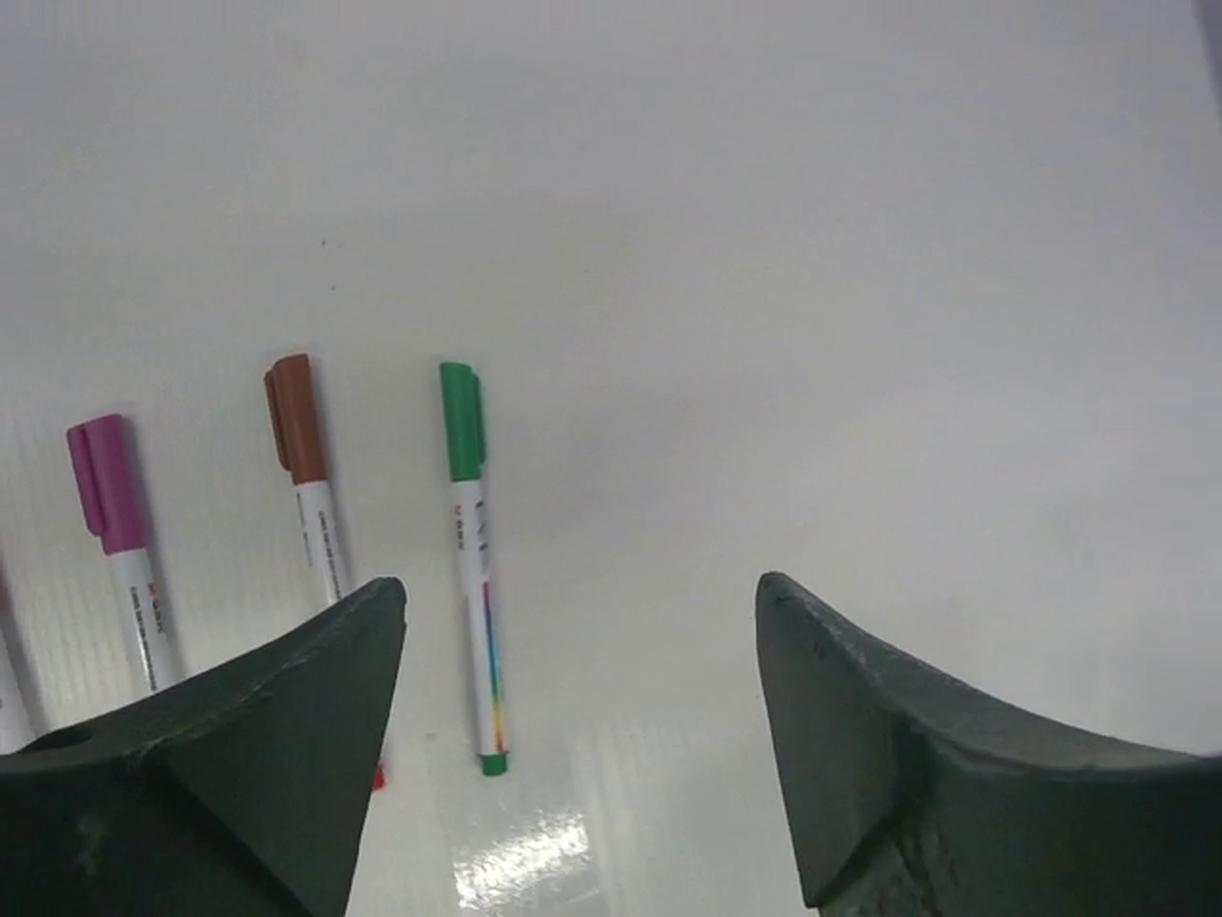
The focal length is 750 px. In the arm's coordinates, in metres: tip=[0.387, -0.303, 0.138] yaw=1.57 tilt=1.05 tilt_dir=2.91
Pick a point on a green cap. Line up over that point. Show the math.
Green cap: pixel (461, 383)
Going straight down, the gripper lands at: (464, 594)
Error right in the picture ≈ -0.005 m
Error up in the picture ≈ 0.072 m
Picture right, in the arm's axes = (cos(yaw), sin(yaw)) = (cos(1.57), sin(1.57)) = (0.001, 1.000)
Picture up, in the arm's axes = (-sin(yaw), cos(yaw)) = (-1.000, 0.001)
Move = error right × picture right + error up × picture up = -0.005 × (0.001, 1.000) + 0.072 × (-1.000, 0.001) = (-0.072, -0.005) m
Target = tip + move = (0.387, -0.303) + (-0.072, -0.005) = (0.315, -0.308) m
Distance to move = √((-0.072)² + (-0.005)²) = 0.072 m
Lined up already (within 0.02 m)? 0.072 ≥ 0.02, so no
